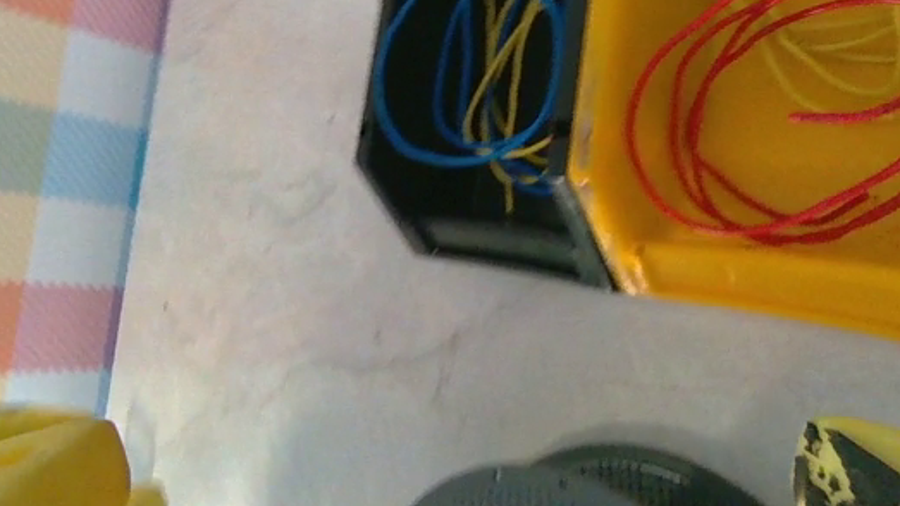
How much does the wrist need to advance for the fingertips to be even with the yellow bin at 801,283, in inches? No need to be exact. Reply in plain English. The fingertips would draw level with the yellow bin at 801,283 after a forward move of 4 in.
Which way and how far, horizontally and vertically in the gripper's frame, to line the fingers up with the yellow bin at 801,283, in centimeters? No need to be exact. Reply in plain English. In the tool frame, pointing the fingers straight at the yellow bin at 801,283 calls for a shift of 11 cm to the right and 5 cm down.
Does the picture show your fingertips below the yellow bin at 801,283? Yes.
